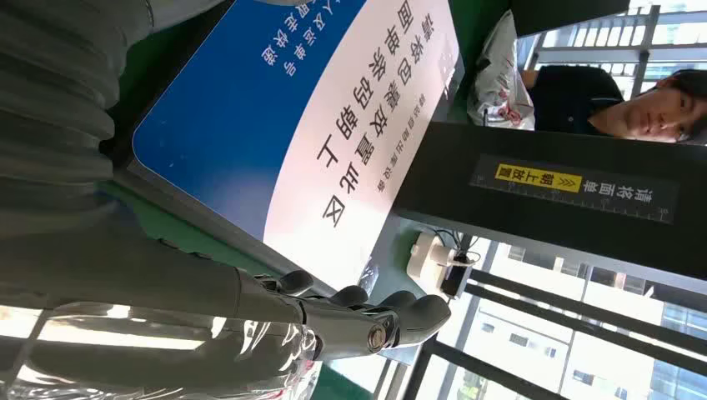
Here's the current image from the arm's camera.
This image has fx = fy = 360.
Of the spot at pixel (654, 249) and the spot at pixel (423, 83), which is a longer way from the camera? spot at pixel (423, 83)
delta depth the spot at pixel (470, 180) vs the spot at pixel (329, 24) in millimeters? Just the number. 146
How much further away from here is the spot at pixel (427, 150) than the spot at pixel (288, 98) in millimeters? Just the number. 224
